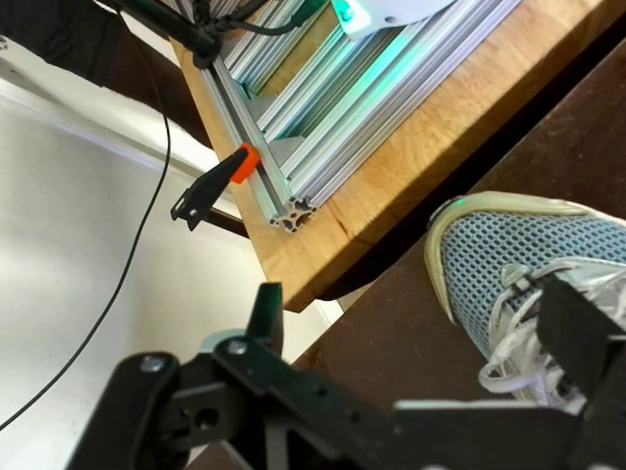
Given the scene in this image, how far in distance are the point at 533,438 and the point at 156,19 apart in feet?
1.924

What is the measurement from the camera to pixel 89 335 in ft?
2.304

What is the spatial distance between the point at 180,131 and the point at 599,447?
5.051 ft

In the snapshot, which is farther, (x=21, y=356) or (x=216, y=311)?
(x=216, y=311)

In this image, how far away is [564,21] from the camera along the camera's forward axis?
0.338 meters

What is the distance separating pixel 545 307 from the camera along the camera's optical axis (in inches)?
6.06

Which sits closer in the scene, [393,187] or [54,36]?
[393,187]

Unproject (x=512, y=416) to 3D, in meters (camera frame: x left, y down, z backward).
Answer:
(-0.039, 0.036, -0.093)

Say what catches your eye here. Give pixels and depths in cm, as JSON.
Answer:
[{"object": "grey-blue running shoe", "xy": [490, 260], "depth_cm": 24.7}]

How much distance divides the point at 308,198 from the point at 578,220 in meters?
0.248

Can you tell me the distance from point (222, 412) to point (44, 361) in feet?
2.149

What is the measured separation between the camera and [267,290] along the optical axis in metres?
0.149

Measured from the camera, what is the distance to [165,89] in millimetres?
1196

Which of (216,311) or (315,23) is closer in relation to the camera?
(315,23)

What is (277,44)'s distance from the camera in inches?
20.94

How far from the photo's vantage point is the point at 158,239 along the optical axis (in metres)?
1.050

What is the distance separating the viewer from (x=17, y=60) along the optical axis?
46.92 inches

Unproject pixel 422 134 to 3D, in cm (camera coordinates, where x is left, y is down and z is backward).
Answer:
(-9.1, -8.3, -39.5)
